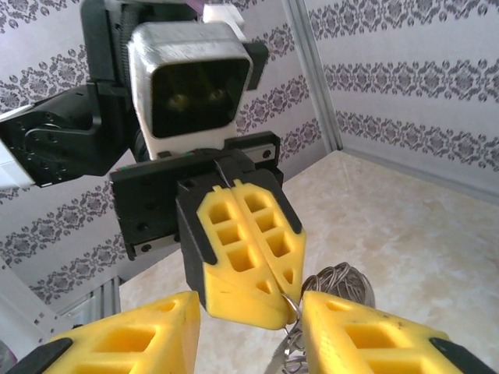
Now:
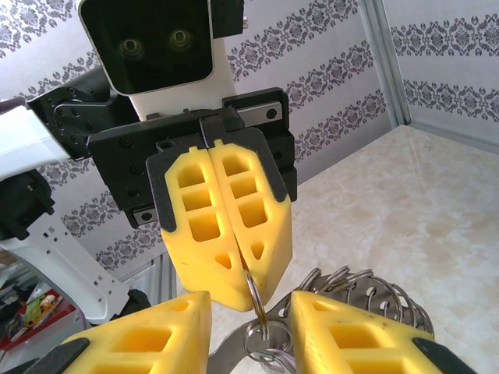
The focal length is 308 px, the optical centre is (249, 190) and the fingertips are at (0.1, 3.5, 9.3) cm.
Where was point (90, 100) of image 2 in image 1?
[69, 127]
